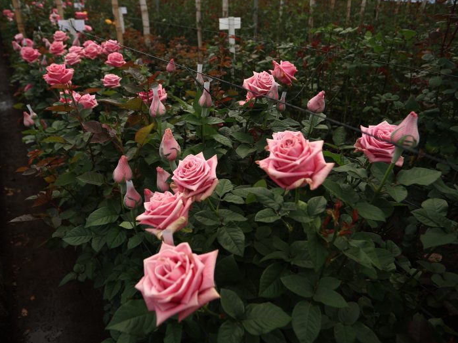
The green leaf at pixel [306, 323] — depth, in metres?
0.477 m
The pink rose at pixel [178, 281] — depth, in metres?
0.428 m
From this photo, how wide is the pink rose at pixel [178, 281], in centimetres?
10.8 cm
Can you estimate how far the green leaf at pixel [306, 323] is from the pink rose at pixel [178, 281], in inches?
7.3 in
